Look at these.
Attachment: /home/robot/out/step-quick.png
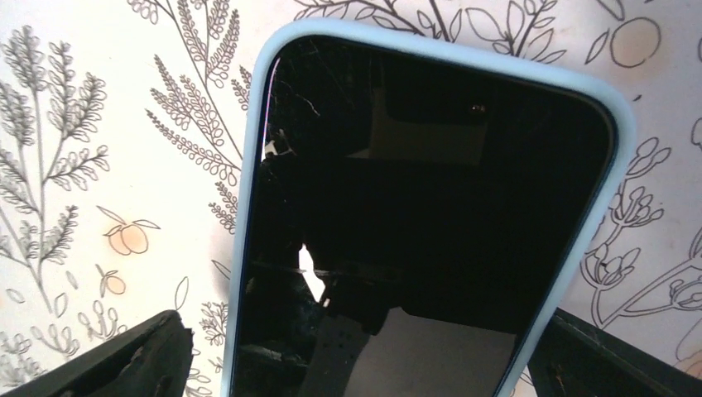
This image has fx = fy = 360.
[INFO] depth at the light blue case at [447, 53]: 7.2 cm
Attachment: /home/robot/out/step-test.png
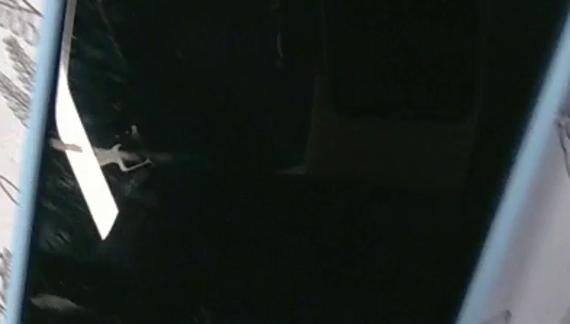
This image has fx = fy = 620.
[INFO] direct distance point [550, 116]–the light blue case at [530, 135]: 0.4 cm
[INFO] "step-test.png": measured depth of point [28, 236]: 11.4 cm
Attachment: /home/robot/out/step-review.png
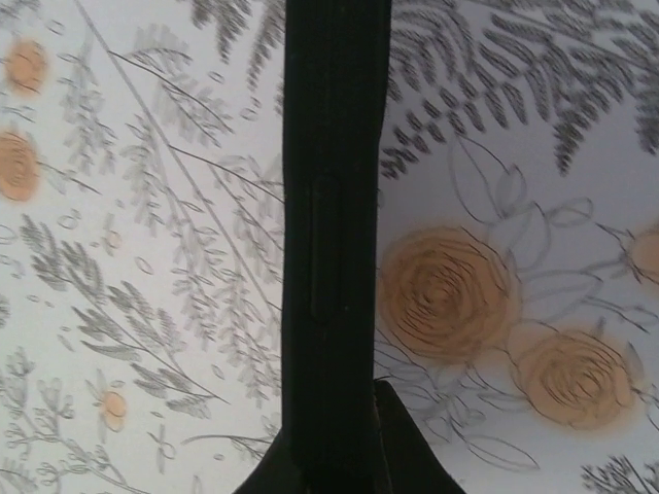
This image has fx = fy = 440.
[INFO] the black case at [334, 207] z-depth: 5.5 cm
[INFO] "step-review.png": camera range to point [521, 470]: 12.4 cm
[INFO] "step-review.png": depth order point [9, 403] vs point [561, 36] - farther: point [9, 403]
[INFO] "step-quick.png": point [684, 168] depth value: 7.6 cm
